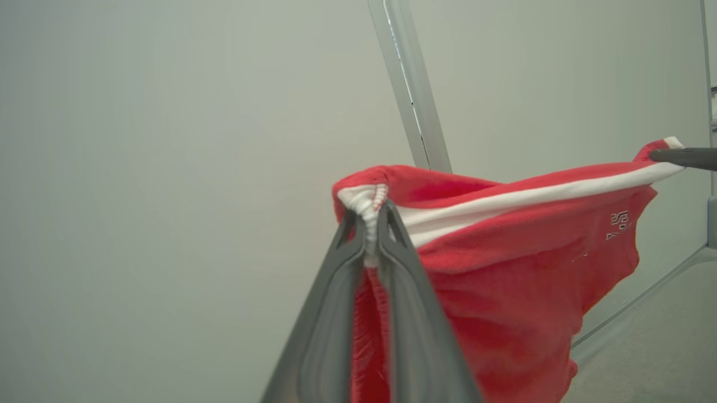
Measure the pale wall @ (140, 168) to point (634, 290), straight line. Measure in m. 1.15 m
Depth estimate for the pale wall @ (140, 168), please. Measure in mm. 377 mm
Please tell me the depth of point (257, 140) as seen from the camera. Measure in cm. 42 cm
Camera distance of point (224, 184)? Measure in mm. 415 mm
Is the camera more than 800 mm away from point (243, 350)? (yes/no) no
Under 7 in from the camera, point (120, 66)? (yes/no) no
